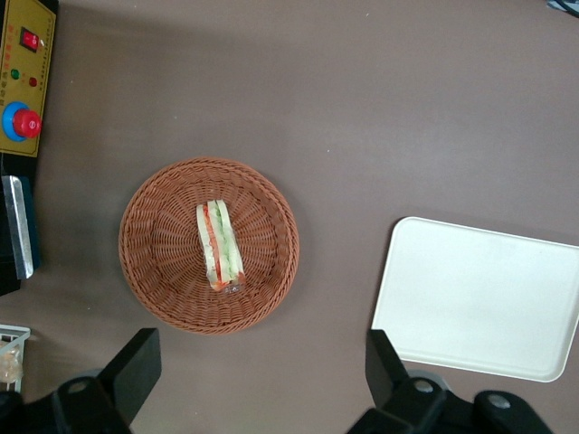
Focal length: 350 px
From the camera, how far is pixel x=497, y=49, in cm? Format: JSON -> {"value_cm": 59.1}
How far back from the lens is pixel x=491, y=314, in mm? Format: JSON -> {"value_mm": 645}
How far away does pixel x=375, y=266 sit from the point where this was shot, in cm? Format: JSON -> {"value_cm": 63.2}
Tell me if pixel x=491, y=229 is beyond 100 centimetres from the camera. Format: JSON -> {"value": false}
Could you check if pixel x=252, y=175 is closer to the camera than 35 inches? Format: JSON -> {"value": true}
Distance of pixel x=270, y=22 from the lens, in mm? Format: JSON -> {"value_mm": 578}
